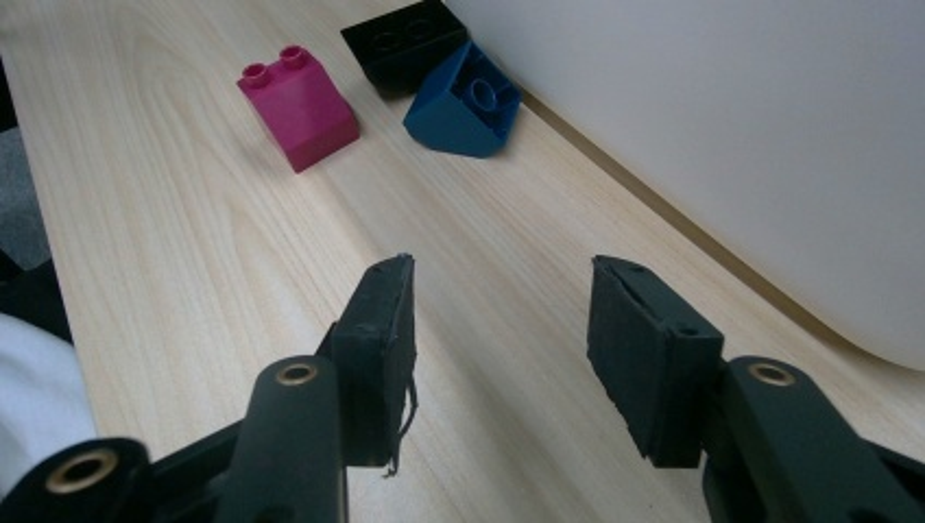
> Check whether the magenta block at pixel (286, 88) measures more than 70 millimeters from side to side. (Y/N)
N
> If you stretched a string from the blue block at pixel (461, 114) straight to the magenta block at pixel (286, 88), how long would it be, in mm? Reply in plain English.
As the crow flies, the blue block at pixel (461, 114) to the magenta block at pixel (286, 88) is 70 millimeters.
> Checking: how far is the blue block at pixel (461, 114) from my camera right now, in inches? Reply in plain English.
The blue block at pixel (461, 114) sits 6.9 inches from the camera.
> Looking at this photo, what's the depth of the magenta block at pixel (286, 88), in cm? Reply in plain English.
From the viewpoint of this photo, the magenta block at pixel (286, 88) is 18.4 centimeters away.
